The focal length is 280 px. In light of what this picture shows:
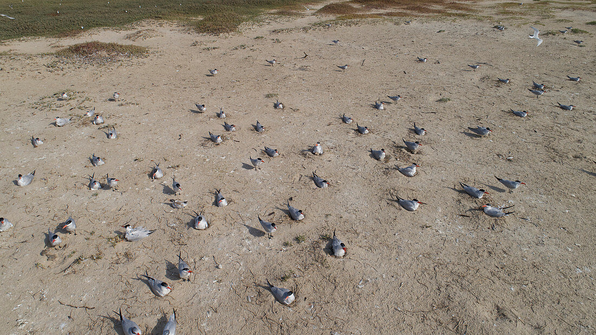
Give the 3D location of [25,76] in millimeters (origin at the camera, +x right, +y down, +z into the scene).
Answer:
(-17223, -5764, 17828)

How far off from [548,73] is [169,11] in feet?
120

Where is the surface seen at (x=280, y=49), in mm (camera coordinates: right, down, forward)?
(-1368, -9197, 21938)

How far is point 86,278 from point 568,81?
22.3 m

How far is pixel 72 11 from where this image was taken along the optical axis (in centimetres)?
3425

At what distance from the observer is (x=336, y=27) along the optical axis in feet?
88.4

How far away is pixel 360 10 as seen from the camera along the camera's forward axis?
108ft

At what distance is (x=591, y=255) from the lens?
6.64 meters

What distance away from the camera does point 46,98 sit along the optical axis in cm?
1505

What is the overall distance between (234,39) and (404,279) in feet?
79.5

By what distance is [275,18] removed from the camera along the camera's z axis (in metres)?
31.1

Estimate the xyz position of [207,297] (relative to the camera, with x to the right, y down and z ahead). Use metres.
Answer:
(-1.98, 2.84, 6.16)

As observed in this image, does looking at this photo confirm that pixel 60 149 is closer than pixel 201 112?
Yes

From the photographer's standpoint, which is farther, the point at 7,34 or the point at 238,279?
the point at 7,34

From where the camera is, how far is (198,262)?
688 centimetres

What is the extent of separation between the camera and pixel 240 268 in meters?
6.75

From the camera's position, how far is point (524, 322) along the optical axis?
5.50 meters

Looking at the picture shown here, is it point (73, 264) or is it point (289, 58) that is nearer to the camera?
point (73, 264)

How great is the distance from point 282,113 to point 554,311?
1099cm

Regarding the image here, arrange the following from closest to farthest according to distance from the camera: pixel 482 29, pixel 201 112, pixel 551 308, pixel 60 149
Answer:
1. pixel 551 308
2. pixel 60 149
3. pixel 201 112
4. pixel 482 29

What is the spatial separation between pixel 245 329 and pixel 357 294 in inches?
96.2

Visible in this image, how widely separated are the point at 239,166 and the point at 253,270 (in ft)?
13.9

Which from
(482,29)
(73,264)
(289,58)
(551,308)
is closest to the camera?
(551,308)
